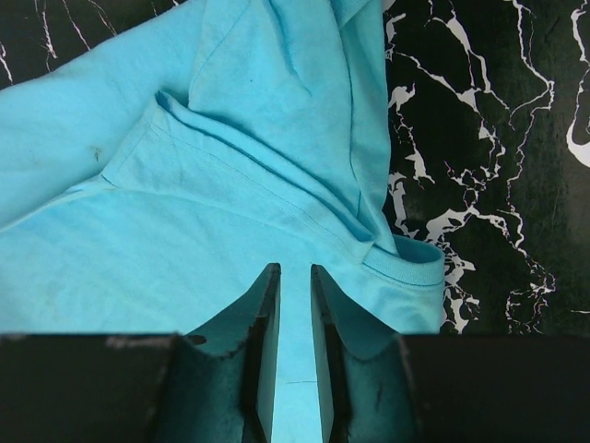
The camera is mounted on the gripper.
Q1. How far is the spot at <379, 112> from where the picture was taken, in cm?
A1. ~19cm.

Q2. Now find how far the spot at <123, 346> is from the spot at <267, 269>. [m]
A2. ~0.10m.

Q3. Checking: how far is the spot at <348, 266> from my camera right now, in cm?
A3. ~23cm.

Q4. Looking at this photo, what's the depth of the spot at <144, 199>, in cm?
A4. ~27cm.

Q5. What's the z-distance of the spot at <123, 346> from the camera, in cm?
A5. ~3cm.

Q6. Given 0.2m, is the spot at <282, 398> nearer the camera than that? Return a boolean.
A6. False

